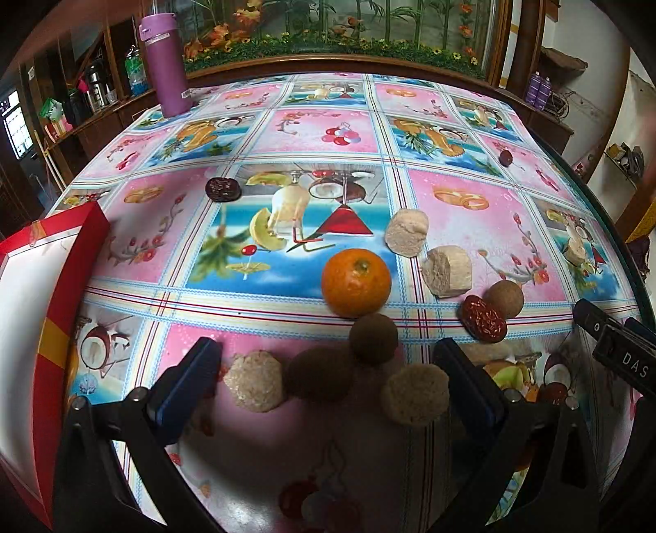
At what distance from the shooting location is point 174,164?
0.215 metres

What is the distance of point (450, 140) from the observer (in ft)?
0.818

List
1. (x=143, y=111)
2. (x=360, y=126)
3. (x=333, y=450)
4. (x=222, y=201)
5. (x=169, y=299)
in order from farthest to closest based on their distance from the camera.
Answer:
(x=143, y=111) > (x=360, y=126) > (x=222, y=201) > (x=169, y=299) > (x=333, y=450)

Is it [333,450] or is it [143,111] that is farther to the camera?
[143,111]

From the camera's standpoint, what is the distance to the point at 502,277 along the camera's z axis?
0.136 meters

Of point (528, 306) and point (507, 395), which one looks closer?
point (507, 395)

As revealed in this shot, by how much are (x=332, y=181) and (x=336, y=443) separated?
171mm

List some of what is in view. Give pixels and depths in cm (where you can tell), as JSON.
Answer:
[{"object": "bench", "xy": [471, 197], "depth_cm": 18.2}, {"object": "brown fruits", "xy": [319, 379], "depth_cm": 8.9}, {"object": "red box", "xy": [61, 286]}]

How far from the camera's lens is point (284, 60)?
82.1 cm

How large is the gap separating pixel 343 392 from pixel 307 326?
0.039 m

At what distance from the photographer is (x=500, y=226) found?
16.3cm

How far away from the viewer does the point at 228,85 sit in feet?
1.370

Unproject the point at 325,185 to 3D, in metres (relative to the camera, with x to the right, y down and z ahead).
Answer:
(0.000, -0.063, 0.182)

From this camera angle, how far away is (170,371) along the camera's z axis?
0.077 m

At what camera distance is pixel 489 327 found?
104 mm

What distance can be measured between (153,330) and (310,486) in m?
0.112

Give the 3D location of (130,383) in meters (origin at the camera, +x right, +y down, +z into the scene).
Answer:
(-0.104, 0.061, 0.094)

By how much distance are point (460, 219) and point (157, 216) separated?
0.235 m
